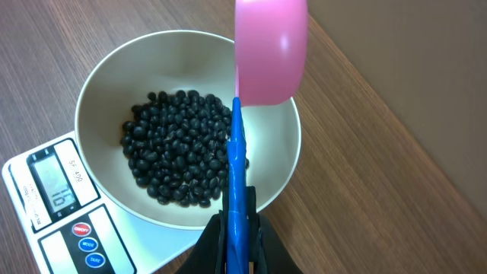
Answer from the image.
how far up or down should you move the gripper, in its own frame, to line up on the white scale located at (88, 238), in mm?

It's 93 millimetres down in the gripper's frame.

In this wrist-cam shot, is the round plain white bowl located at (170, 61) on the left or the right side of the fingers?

Left, that's it.

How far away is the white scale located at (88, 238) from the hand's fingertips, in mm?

Estimated at 178 millimetres.

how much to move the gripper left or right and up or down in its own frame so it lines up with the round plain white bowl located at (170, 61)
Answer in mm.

You'd move 68 millimetres left and 40 millimetres up.

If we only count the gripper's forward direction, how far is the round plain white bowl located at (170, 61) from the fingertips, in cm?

Around 16.7 centimetres to go.

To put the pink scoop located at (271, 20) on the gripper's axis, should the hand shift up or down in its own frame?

Shift up.

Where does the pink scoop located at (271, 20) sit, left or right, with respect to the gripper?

Right.

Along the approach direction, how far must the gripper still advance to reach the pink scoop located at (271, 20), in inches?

Roughly 2.0 inches.

